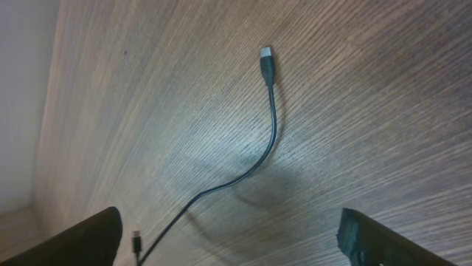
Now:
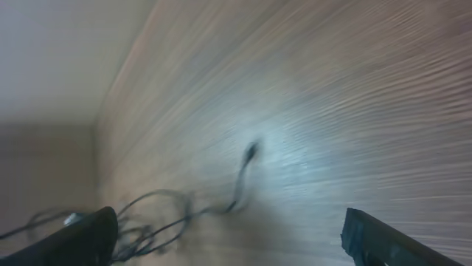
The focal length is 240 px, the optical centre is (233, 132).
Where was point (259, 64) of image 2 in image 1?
[204, 29]
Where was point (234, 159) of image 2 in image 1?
[216, 155]
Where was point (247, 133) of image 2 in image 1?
[219, 115]
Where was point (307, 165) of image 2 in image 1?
[310, 113]
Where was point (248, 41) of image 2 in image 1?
[182, 11]
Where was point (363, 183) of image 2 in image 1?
[391, 96]
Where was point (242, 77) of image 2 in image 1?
[189, 55]
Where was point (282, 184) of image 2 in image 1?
[287, 152]
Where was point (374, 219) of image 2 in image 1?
on the gripper
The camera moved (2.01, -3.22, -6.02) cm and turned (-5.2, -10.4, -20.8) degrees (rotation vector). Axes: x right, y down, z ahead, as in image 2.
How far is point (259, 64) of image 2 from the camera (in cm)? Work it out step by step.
In image 1: (204, 29)
Lens distortion: small
Without the rotation = (204, 29) rotated by (5.2, 10.4, 20.8) degrees = (291, 6)
Shift in y = 6 - 64 = -58 px
Pixels from centre = 6 - 132 = -126 px
Depth = (focal length · move down - pixels from centre · move ahead) / shift = (240 · (-3.22) - (-126) · (-6.02)) / (-58) = (-772.8 - 758.52) / (-58) = -1531.32 / (-58) = 26.4 cm
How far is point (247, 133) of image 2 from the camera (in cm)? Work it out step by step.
In image 1: (219, 115)
Lens distortion: small
Without the rotation = (219, 115) rotated by (5.2, 10.4, 20.8) degrees = (273, 97)
Shift in y = 97 - 133 = -36 px
Pixels from centre = 97 - 132 = -35 px
Depth = (focal length · move down - pixels from centre · move ahead) / shift = (240 · (-3.22) - (-35) · (-6.02)) / (-36) = (-772.8 - 210.7) / (-36) = -983.5 / (-36) = 27.3 cm
